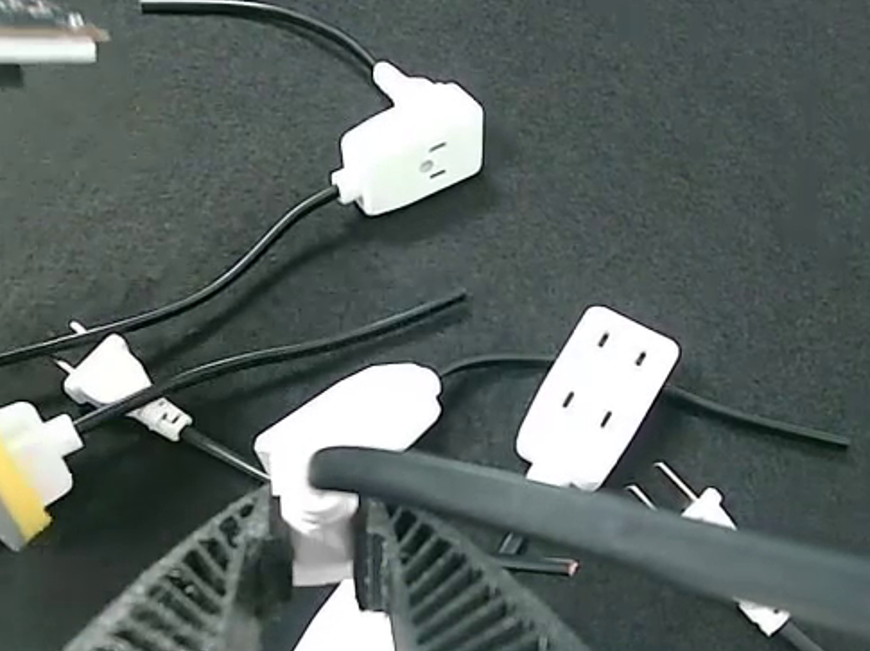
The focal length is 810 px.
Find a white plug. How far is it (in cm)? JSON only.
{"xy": [420, 146], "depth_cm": 27.9}
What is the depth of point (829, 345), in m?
0.260
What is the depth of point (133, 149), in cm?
31.9
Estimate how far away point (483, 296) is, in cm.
27.7
